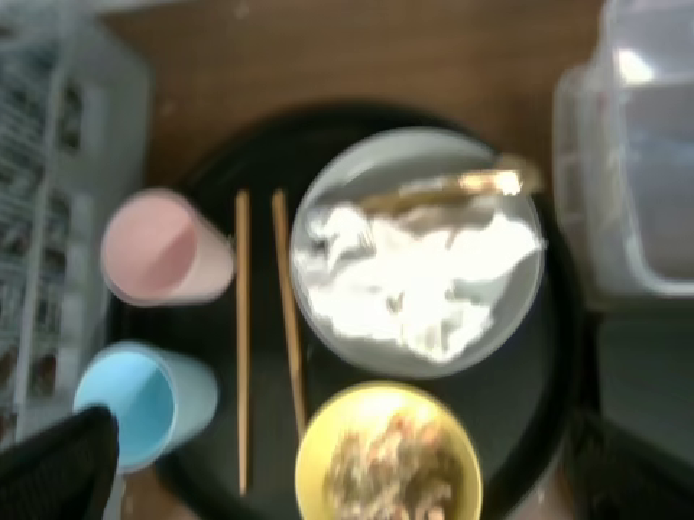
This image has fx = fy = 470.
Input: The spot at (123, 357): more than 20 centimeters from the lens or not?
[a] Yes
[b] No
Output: a
